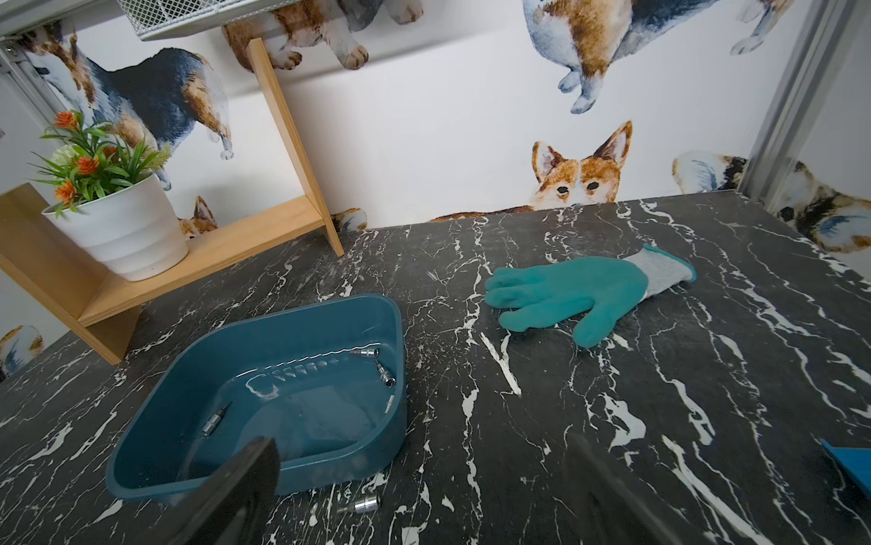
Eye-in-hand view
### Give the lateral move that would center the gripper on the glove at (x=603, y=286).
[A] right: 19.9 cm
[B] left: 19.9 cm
[A]

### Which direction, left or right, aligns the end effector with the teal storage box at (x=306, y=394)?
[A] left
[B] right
[A]

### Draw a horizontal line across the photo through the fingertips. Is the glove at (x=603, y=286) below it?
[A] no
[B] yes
[A]

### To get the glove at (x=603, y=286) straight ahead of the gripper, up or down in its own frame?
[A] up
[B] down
[B]

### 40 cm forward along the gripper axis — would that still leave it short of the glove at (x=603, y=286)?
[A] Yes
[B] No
[B]

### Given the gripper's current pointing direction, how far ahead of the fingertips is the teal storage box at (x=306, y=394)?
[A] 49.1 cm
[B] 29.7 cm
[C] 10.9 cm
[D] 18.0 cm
[D]

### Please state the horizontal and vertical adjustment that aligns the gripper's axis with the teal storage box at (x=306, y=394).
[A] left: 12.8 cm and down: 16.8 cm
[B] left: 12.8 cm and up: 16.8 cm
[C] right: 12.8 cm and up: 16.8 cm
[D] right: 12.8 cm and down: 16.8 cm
[A]

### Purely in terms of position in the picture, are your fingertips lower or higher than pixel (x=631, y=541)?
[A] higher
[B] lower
[A]

